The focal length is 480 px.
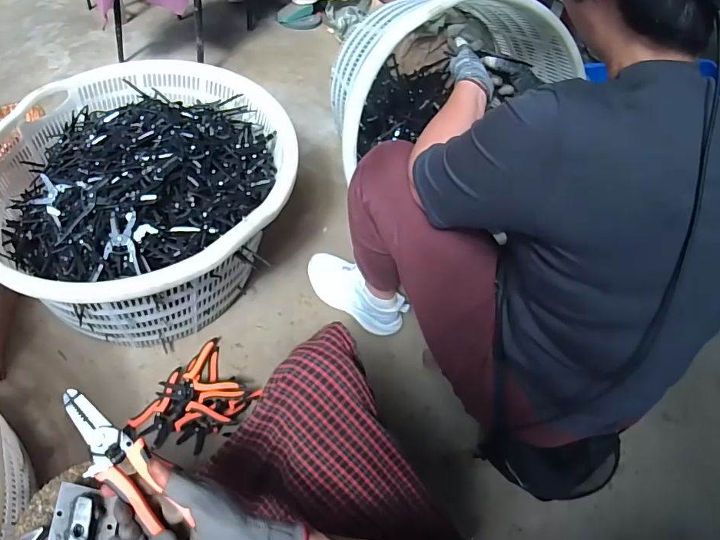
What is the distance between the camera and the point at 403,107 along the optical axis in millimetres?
1165

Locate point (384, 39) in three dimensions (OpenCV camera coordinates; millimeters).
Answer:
(69, -438, 835)

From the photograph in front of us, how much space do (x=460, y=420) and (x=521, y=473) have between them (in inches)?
12.08

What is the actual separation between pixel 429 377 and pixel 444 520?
50.8 centimetres

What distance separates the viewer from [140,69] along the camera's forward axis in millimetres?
976

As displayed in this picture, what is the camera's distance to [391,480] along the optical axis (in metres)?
0.49

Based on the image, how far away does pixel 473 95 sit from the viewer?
2.185 ft

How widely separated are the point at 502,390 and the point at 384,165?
13.71 inches

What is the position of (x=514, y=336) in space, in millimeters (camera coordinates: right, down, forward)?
(202, 80, 584)

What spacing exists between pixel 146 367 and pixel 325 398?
0.55 meters

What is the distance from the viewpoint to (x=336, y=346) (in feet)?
1.76

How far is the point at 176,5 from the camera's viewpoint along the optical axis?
1269 millimetres

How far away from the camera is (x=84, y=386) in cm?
82.9

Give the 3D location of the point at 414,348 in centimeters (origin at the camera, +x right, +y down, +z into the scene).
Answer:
(12.3, 16.8, 102.1)

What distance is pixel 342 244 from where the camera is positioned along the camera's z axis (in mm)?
1096

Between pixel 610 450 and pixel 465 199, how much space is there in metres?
0.51

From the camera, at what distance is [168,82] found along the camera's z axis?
986 millimetres

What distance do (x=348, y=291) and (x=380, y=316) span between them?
0.09 m
